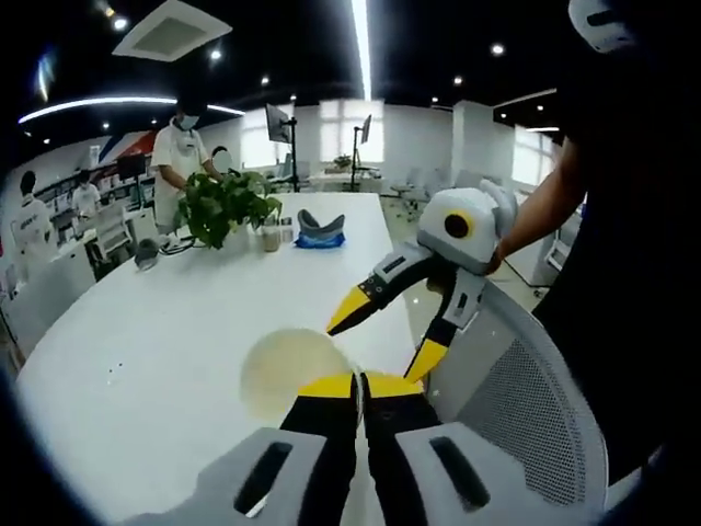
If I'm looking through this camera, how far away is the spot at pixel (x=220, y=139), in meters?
4.57

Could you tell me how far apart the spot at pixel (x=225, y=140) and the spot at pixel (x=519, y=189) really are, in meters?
7.16

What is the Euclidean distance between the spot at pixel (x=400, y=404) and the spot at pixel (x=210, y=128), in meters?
6.79

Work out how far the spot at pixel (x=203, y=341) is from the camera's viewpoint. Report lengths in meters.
0.38

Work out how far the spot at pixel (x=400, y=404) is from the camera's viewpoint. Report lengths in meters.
0.07

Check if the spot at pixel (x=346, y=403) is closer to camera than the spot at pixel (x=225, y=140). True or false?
True.

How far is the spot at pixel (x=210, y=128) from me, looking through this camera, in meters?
4.43

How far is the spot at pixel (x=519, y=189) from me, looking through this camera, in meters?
4.10

